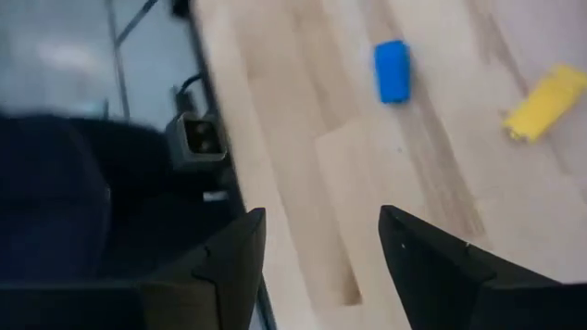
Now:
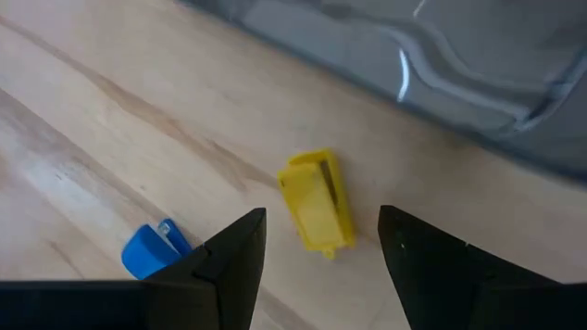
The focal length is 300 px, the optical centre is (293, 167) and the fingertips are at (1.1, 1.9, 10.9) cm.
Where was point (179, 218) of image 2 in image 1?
[415, 51]
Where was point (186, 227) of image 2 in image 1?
[416, 59]
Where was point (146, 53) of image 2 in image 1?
out of view
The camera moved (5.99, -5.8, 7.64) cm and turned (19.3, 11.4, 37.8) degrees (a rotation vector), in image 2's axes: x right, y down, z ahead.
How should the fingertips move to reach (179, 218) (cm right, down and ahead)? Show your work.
In image 1: (415, 51)
Lens distortion: small
Corrected for the turn = (415, 51) rotated by (-19.3, -11.4, -37.8) degrees = (292, 128)
Shift in x = 292 − 179 = 113 px
Pixels from centre = 292 − 293 = -1 px
Depth = (focal length × move right − pixels from centre × move ahead) ÷ shift = (300 × 5.99 − (-1) × 7.64) ÷ 113 = (1797 − (-7.64)) ÷ 113 = 1804.64 ÷ 113 = 16.0 cm
Right of the camera = (x − centre x) × depth ÷ focal length = (179 − 293) × 16.0 ÷ 300 = -6.1 cm
Down from the camera = (y − centre y) × depth ÷ focal length = (218 − 167) × 16.0 ÷ 300 = 2.7 cm
Offset = (right, down, depth) − fingertips = (-6.1, 2.7, 16.0) − (1.1, 1.9, 10.9) = (-7.2, 0.8, 5.1) cm
Is that point where the fingertips would close? no
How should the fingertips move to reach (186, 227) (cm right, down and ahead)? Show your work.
In image 1: (416, 59)
Lens distortion: small
Corrected for the turn = (416, 59) rotated by (-19.3, -11.4, -37.8) degrees = (297, 132)
Shift in x = 297 − 186 = 111 px
Pixels from centre = 297 − 293 = 4 px
Depth = (focal length × move right − pixels from centre × move ahead) ÷ shift = (300 × 5.99 − 4 × 7.64) ÷ 111 = (1797 − 30.56) ÷ 111 = 1766.44 ÷ 111 = 15.9 cm
Right of the camera = (x − centre x) × depth ÷ focal length = (186 − 293) × 15.9 ÷ 300 = -5.7 cm
Down from the camera = (y − centre y) × depth ÷ focal length = (227 − 167) × 15.9 ÷ 300 = 3.2 cm
Offset = (right, down, depth) − fingertips = (-5.7, 3.2, 15.9) − (1.1, 1.9, 10.9) = (-6.8, 1.3, 5.0) cm
Is that point where the fingertips would close? no
